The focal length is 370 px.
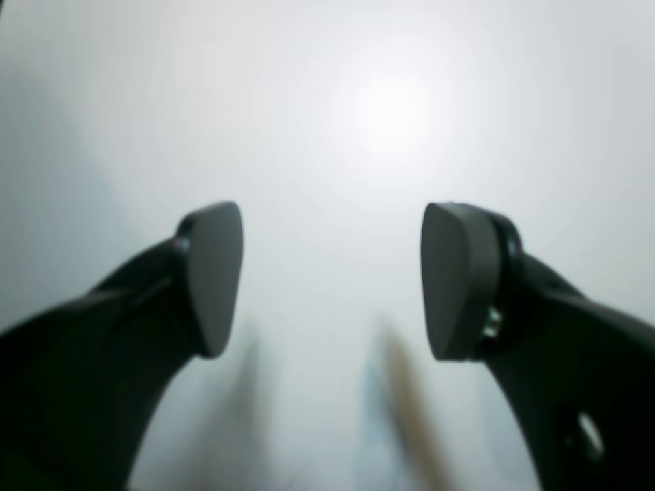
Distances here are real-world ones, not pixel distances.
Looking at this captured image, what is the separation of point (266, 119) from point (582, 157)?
180mm

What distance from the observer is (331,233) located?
0.706 ft

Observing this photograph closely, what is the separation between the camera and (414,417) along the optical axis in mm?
201

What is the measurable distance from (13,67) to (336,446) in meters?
0.325

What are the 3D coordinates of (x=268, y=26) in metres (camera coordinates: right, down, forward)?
(-0.036, -0.136, 0.232)

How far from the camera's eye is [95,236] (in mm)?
233

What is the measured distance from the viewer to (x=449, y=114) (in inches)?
8.27

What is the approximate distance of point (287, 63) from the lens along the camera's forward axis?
0.226 metres

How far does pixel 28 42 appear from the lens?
256 mm

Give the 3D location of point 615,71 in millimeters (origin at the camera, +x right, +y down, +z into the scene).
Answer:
(158, -96, 198)

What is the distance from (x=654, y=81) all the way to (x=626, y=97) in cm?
1.7

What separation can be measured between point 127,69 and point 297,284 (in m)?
0.179

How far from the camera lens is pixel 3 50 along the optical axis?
259 millimetres

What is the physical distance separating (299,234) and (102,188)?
13.0cm

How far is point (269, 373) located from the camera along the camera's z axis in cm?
21.5

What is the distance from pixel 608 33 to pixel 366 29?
0.134 meters

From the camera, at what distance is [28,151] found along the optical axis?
0.246 metres

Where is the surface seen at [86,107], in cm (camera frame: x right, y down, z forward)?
(-15.7, -9.0, 24.4)
